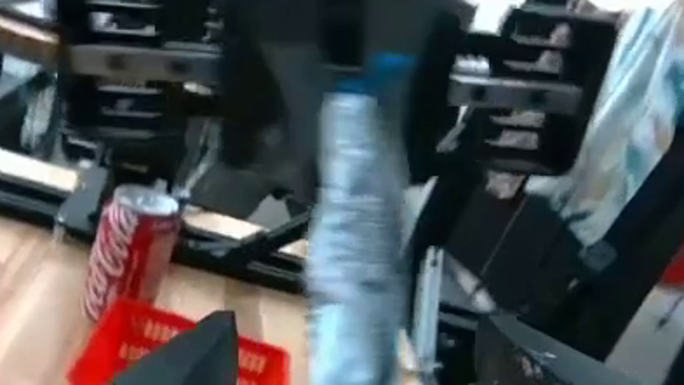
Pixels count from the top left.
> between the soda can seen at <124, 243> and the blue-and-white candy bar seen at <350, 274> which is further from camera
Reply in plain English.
The more distant is the soda can.
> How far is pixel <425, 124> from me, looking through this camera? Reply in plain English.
Approximately 18.5 cm.
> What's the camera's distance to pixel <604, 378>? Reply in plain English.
Somewhere near 7.7 cm.
